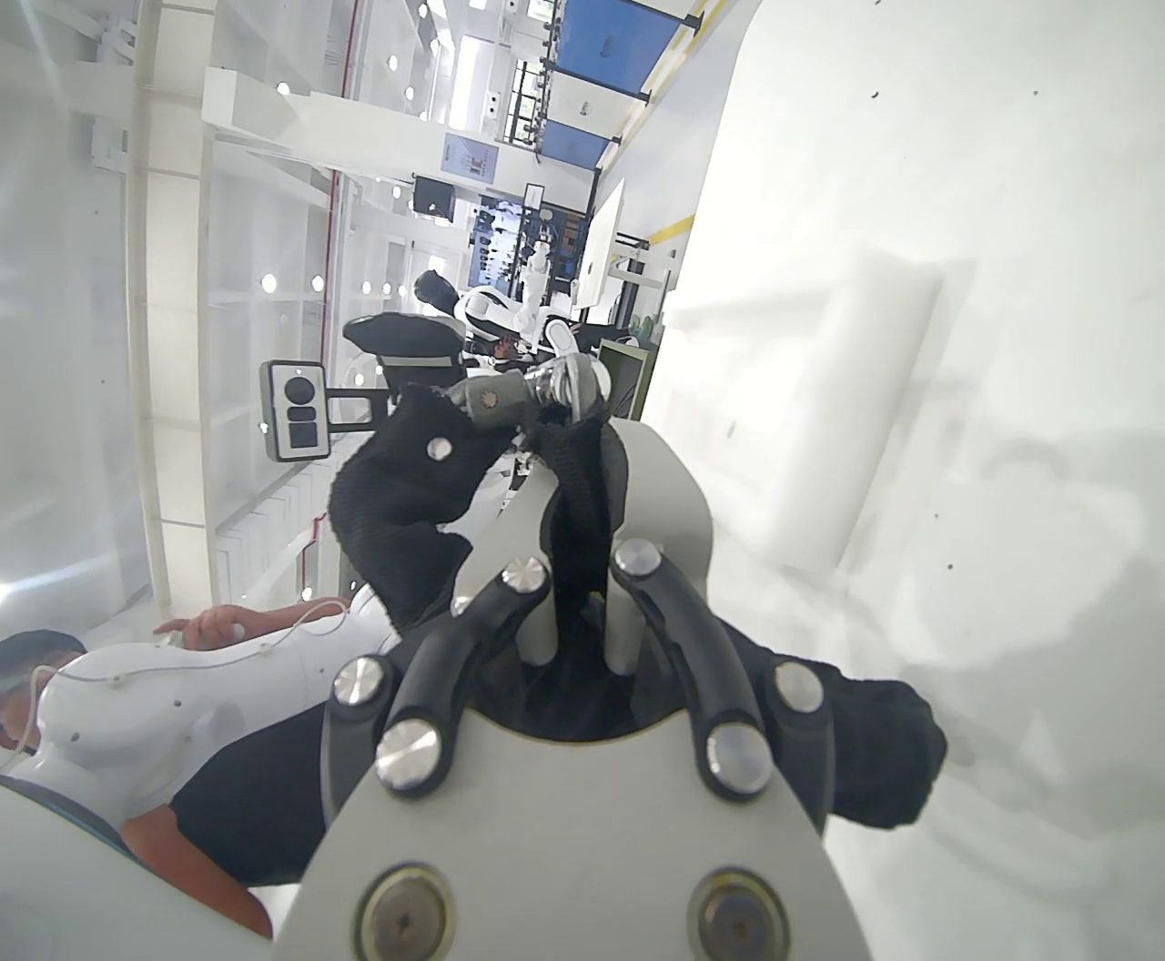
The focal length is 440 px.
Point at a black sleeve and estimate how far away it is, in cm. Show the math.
Location: (390, 501)
Edges: (373, 589), (447, 399)
Size in pixels = √((447 − 373)² + (589 − 399)²) = 204 px
Real size ≈ 5.3 cm
Depth = focal length × real size / size in pixels = 440 × 5.3 / 204 = 11.4 cm
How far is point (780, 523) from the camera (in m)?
0.223
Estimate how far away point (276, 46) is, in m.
3.854
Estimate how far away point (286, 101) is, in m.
3.778
